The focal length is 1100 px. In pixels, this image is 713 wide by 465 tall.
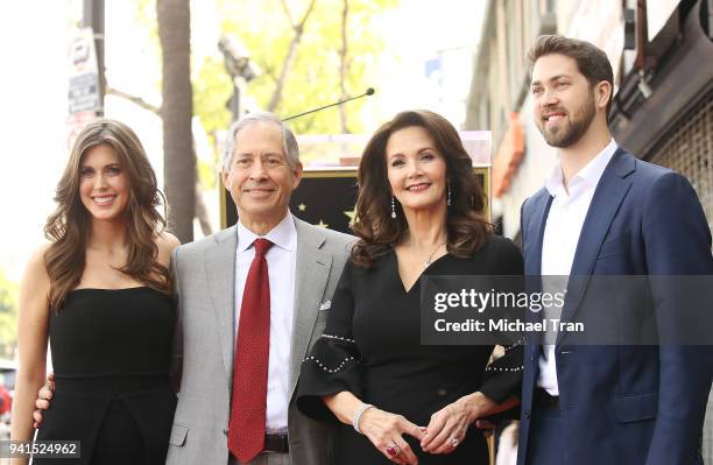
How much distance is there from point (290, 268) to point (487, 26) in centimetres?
1895

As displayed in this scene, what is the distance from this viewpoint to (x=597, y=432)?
4047 millimetres

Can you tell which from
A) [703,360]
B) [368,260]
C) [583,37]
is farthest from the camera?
[583,37]

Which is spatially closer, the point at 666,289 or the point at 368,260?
the point at 666,289

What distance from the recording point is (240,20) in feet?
73.9

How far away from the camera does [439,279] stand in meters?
4.53

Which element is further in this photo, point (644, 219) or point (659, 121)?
point (659, 121)

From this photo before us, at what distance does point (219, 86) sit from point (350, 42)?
3191 millimetres

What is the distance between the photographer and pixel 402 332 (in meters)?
4.44

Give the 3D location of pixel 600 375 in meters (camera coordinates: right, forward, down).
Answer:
(0.90, 4.05, 0.53)

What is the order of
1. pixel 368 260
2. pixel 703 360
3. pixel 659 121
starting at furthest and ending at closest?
pixel 659 121, pixel 368 260, pixel 703 360

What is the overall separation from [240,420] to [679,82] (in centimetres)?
465

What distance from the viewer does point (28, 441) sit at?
4.97 metres

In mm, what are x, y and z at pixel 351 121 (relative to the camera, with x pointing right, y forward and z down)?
(-126, 26500, -2655)

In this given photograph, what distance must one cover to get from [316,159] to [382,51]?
1830cm

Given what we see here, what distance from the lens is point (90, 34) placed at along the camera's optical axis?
33.0 ft

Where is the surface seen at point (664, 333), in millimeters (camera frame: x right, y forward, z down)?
(1098, 3936, 361)

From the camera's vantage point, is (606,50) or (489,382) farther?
(606,50)

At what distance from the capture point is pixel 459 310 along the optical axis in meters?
4.52

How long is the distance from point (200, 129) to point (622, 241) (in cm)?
1926

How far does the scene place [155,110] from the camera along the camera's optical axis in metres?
15.5

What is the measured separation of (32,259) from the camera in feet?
16.4

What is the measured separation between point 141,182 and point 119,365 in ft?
2.79
